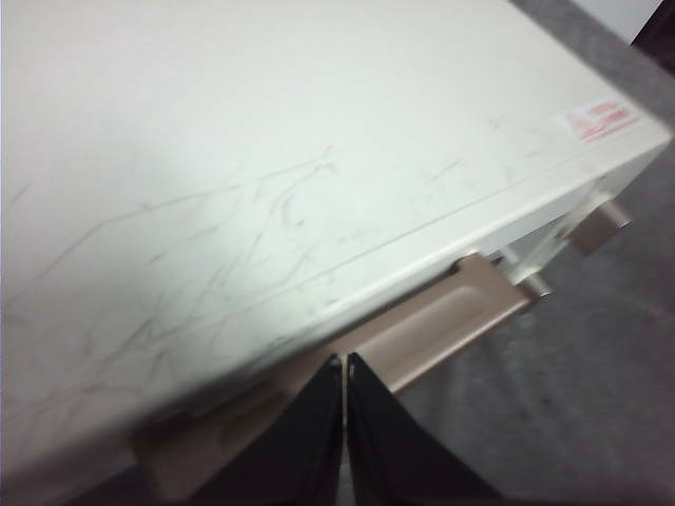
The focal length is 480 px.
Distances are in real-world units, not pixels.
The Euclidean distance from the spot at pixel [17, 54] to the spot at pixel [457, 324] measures 18.9 cm.
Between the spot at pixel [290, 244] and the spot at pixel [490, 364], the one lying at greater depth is the spot at pixel [490, 364].
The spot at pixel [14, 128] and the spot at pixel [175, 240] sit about 7.0 cm from each other.
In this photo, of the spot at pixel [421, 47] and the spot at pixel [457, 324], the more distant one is the spot at pixel [421, 47].
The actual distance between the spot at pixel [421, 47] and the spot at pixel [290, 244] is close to 14.5 cm.
